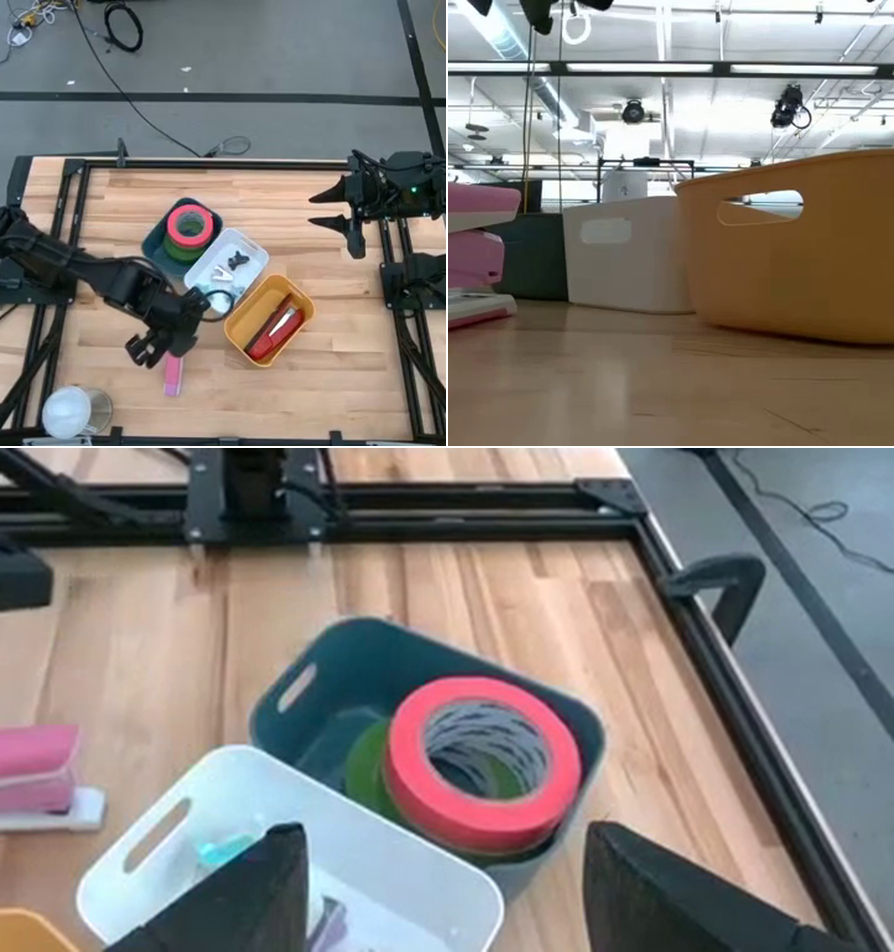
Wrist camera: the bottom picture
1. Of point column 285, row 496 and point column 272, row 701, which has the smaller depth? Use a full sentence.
Measured from the camera, the closer of point column 285, row 496 and point column 272, row 701 is point column 272, row 701.
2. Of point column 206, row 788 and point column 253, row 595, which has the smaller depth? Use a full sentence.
Measured from the camera, the closer of point column 206, row 788 and point column 253, row 595 is point column 206, row 788.
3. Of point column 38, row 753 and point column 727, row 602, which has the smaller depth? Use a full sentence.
Measured from the camera, the closer of point column 38, row 753 and point column 727, row 602 is point column 38, row 753.
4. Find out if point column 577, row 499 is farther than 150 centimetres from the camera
no
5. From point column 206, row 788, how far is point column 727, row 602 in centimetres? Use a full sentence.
The distance of point column 206, row 788 from point column 727, row 602 is about 50.7 centimetres.
